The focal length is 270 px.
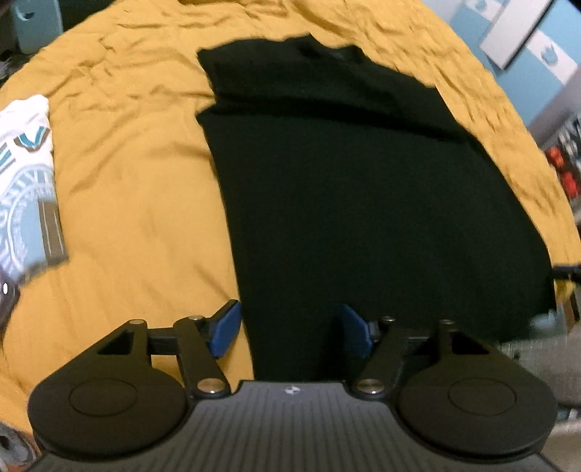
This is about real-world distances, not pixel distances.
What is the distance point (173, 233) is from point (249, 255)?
0.07 metres

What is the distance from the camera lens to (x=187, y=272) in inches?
7.40

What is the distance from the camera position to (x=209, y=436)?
0.140 feet

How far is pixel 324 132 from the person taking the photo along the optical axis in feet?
1.04

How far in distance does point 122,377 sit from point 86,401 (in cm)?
1.4

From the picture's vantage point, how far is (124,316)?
16.6 centimetres

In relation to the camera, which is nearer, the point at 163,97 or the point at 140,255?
the point at 140,255

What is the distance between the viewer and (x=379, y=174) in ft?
0.99

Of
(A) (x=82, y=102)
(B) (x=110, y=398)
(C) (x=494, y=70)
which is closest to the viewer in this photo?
(B) (x=110, y=398)

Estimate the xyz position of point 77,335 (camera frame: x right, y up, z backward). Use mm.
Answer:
(-163, -71, -148)

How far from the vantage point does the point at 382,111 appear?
36.3 cm

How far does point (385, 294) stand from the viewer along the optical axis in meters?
0.22

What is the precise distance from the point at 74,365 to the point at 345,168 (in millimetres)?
290

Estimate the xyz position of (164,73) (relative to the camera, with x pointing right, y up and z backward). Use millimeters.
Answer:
(-193, 256, -318)

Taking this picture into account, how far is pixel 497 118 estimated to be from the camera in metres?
0.54

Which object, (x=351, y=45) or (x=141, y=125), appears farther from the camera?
(x=351, y=45)

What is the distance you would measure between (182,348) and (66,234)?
0.653ft
